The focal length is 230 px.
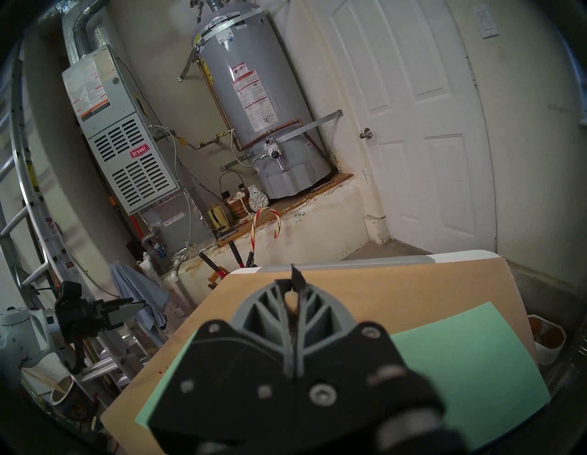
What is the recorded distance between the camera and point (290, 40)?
1.532 m

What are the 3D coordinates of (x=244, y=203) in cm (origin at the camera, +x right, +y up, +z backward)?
(-37.1, 15.1, -178.2)

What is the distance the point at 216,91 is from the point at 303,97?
663 mm

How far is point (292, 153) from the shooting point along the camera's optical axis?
1.615 meters

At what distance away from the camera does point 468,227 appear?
1.034 metres

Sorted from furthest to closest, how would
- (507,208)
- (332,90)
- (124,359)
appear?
(332,90) → (124,359) → (507,208)

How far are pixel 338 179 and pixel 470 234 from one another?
994 mm

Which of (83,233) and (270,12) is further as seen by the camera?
(270,12)

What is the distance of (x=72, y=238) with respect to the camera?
1136 millimetres

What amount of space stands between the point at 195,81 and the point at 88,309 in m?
2.098

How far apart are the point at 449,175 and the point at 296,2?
56.77 inches

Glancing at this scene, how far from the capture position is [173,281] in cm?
137.9

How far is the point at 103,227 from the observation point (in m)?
1.362

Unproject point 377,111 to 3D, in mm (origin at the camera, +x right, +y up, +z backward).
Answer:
(504, 641, -1231)

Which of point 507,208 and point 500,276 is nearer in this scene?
point 500,276

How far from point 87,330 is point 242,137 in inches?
62.03

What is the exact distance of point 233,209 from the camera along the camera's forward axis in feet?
5.816

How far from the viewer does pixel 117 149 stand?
116.0 centimetres

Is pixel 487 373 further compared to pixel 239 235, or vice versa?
pixel 239 235

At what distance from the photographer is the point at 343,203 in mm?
1721

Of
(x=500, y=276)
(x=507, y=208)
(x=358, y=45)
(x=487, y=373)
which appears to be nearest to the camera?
(x=487, y=373)

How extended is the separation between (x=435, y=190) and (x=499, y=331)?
1.103 metres

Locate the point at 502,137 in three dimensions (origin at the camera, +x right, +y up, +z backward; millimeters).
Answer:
(781, 311, -674)
